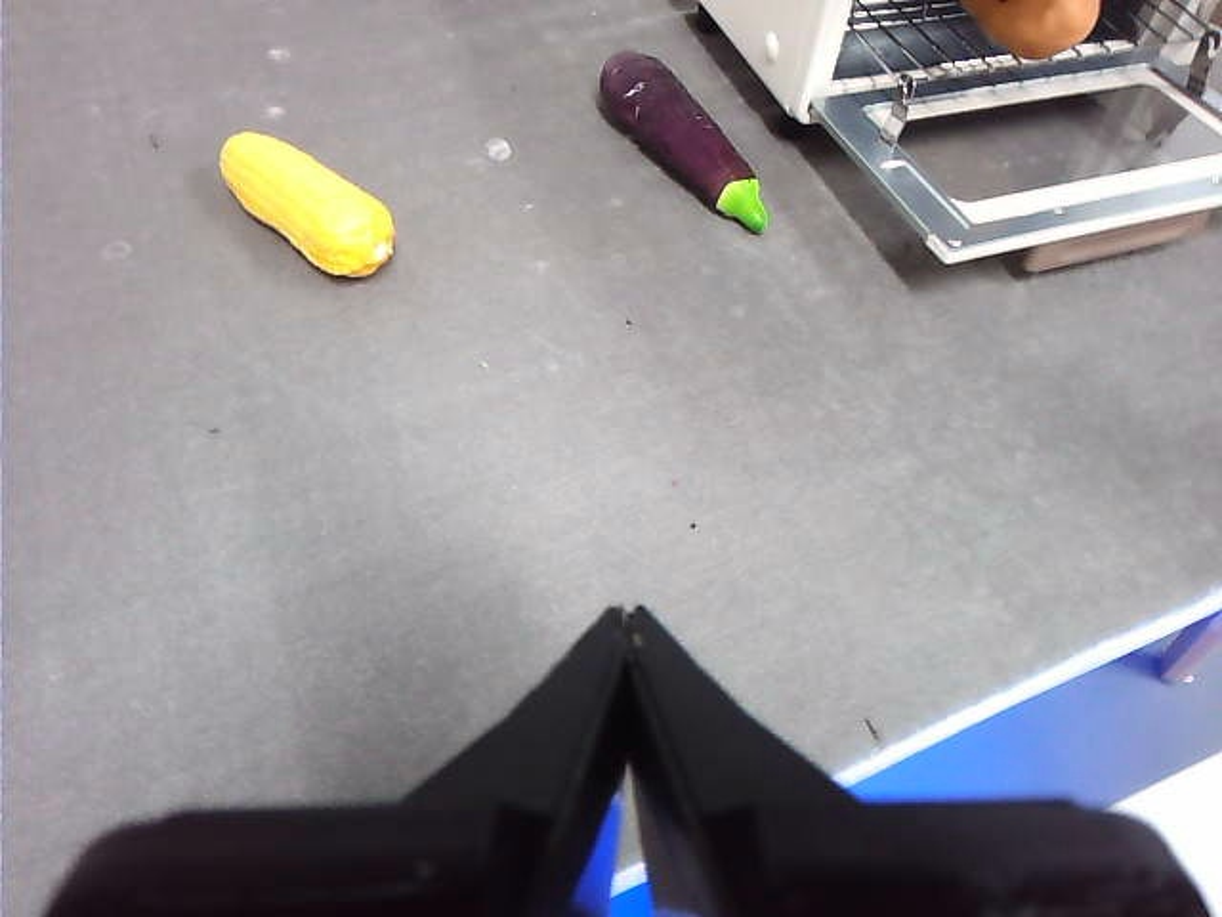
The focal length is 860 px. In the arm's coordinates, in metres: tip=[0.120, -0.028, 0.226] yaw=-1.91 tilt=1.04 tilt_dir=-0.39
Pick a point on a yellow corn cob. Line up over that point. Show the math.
Yellow corn cob: at (333, 220)
Going straight down, the gripper lands: below the image
Error right in the image ~ -0.142 m
Error up in the image ~ 0.334 m
Image right, in the arm's axes = (cos(yaw), sin(yaw)) = (cos(-1.91), sin(-1.91)) = (-0.333, -0.943)
Image up, in the arm's axes = (-sin(yaw), cos(yaw)) = (0.943, -0.333)
Move = error right * image right + error up * image up = -0.142 * (-0.333, -0.943) + 0.334 * (0.943, -0.333) = (0.362, 0.023) m
New position = tip + move = (0.120, -0.028) + (0.362, 0.023) = (0.482, -0.005) m
Length of the move = sqrt(0.362**2 + 0.023**2) = 0.363 m
Lined up before moving (within 0.02 m)? 0.363 >= 0.02, so no
